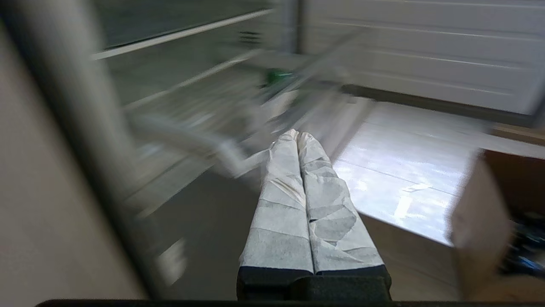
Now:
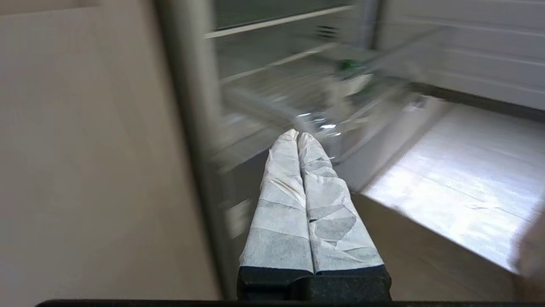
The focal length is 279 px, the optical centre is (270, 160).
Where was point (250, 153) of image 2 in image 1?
[175, 188]
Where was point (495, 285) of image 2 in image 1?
[437, 261]
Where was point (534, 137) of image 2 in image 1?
[449, 118]
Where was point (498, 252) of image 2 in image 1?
[436, 229]
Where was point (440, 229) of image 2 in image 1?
[385, 217]
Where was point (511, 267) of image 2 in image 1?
[447, 242]
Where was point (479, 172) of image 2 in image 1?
[411, 157]
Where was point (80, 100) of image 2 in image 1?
out of view
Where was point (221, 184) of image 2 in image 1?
[146, 226]
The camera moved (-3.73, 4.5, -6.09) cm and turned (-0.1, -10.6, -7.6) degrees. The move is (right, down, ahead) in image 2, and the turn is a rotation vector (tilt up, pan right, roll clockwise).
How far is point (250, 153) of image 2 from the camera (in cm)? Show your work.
In image 1: (175, 188)
Lens distortion: small
With the camera's turn undone = (175, 188) rotated by (0.1, 10.6, 7.6) degrees = (227, 177)
Parallax in y = 177 - 153 = 24 px
Pixels from centre = 177 - 160 = 17 px
Depth = (focal length × move down - pixels from centre × move ahead) / parallax = (279 × 4.5 - 17 × (-6.09)) / 24 = (1255.5 - (-103.53)) / 24 = 1359.03 / 24 = 56.6 cm
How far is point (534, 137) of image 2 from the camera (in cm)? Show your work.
In image 1: (449, 118)
Lens distortion: small
With the camera's turn undone = (449, 118) rotated by (0.1, 10.6, 7.6) degrees = (538, 142)
Parallax in y = 142 - 137 = 5 px, too small to triangulate
Estimated depth ≈ 186.2 cm
